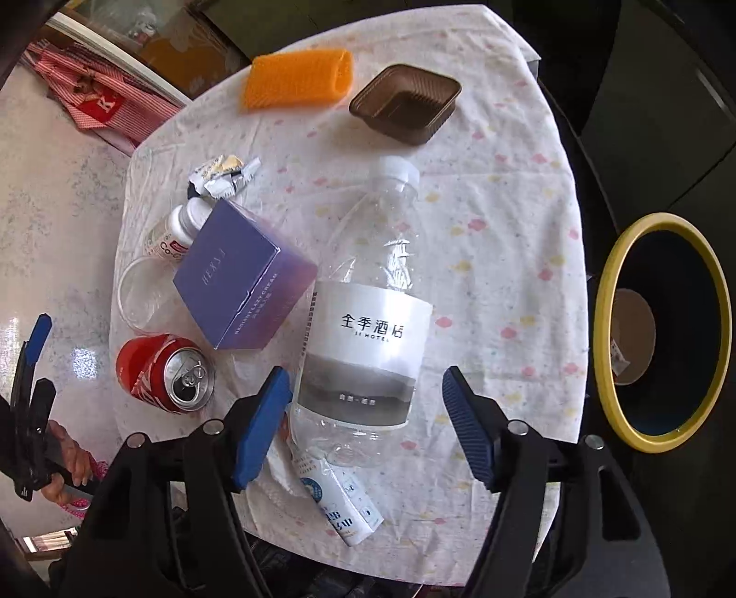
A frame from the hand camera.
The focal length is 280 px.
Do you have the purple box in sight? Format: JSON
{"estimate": true}

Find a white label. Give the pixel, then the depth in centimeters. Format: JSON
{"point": [368, 321], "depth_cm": 12.7}

